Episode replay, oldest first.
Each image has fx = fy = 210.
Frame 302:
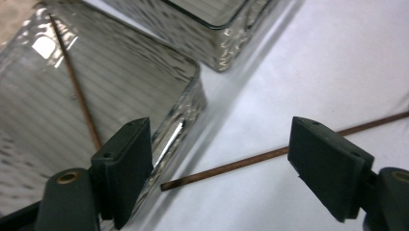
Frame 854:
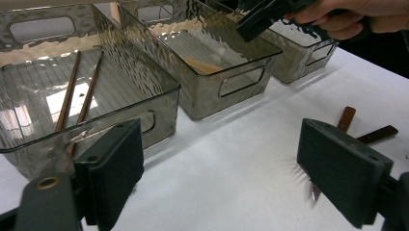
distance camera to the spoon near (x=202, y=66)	36.5cm
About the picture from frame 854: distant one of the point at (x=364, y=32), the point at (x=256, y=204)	the point at (x=364, y=32)
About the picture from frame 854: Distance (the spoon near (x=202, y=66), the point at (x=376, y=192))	32.4cm
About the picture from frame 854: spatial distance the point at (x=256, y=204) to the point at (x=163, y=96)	14.6cm
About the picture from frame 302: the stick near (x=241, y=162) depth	19.4cm
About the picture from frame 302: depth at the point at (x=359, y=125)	18.9cm
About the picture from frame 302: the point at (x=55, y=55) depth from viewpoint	24.3cm
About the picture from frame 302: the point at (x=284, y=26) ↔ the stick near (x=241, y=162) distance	14.9cm
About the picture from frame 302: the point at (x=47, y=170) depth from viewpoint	21.2cm
